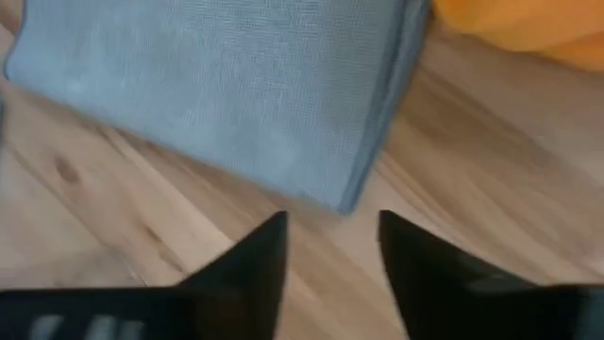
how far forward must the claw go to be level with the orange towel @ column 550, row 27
2.6 centimetres
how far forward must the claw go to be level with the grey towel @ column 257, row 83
11.2 centimetres
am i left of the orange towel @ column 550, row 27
yes
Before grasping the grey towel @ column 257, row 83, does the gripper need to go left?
yes
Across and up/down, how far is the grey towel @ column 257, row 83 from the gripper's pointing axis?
left: 4.3 centimetres, then up: 3.9 centimetres
